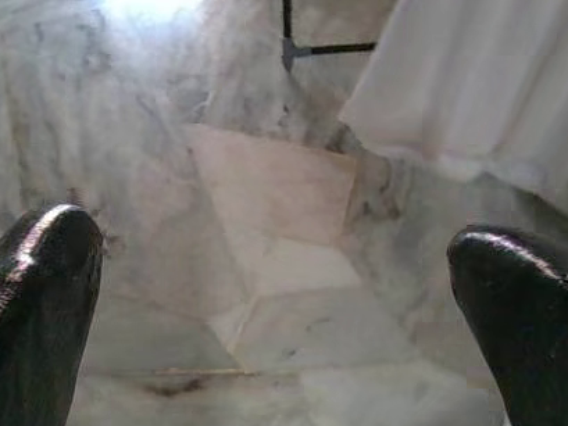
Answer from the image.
**For this image, determine the depth of the point at x=525, y=315.
A: 17.2 cm
B: 4.0 cm
C: 8.3 cm**
C

**I'd like to know how much farther the point at x=63, y=60 is than the point at x=228, y=301 from where the camera is.
A: 16.3 cm
B: 8.4 cm
C: 31.7 cm**
C

**From where this photo was taken, how far away is the point at x=560, y=319?
A: 4.1 cm
B: 7.6 cm
C: 13.9 cm
D: 2.3 cm**
B

**What's the z-distance of the point at x=536, y=254 from the camera?
A: 8.6 cm
B: 5.6 cm**
A

**Given 200 cm, is the point at x=543, y=218 nearer the camera than that?
A: Yes
B: No**
A

**How far from the point at x=228, y=301 is the point at x=328, y=278?
A: 33.2 cm
B: 22.8 cm
C: 15.6 cm
D: 48.3 cm**
C

